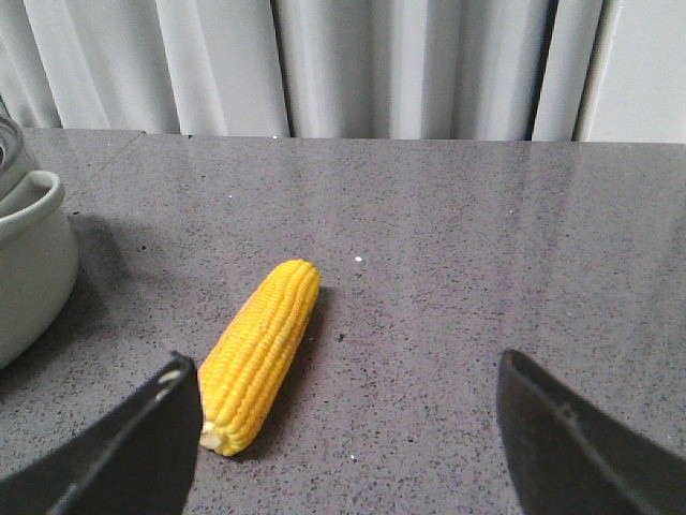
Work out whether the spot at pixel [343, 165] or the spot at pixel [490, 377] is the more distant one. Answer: the spot at pixel [343, 165]
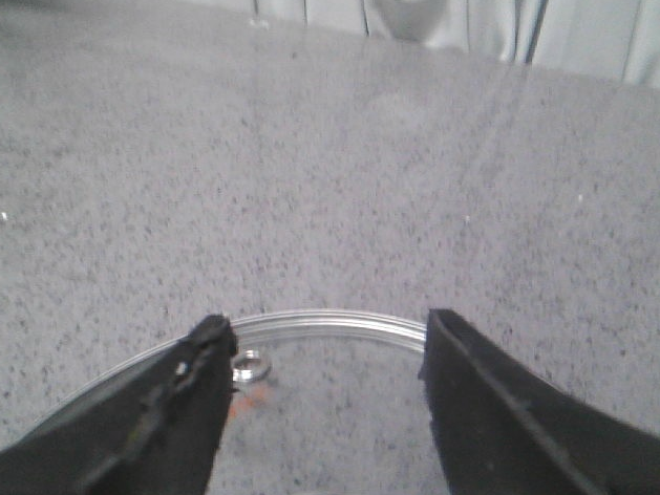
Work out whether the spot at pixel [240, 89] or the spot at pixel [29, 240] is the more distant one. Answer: the spot at pixel [240, 89]
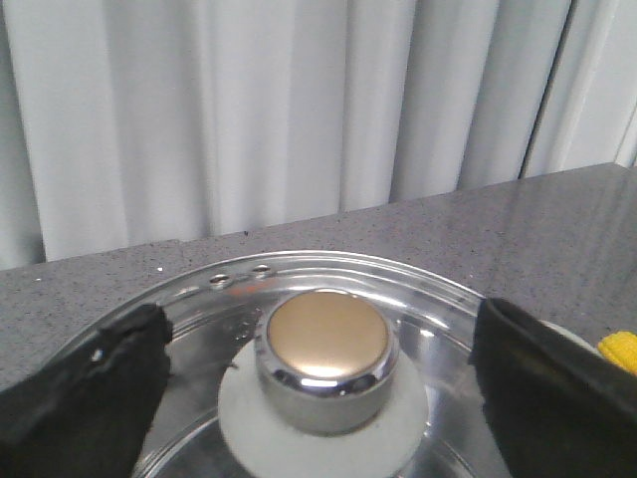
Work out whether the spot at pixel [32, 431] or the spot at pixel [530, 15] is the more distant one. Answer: the spot at pixel [530, 15]
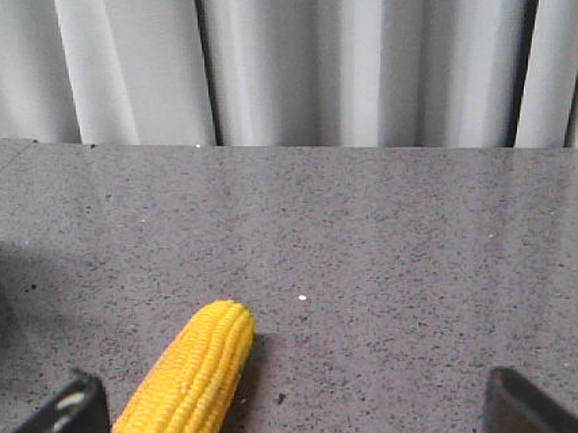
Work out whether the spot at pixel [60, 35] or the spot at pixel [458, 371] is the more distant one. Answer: the spot at pixel [60, 35]
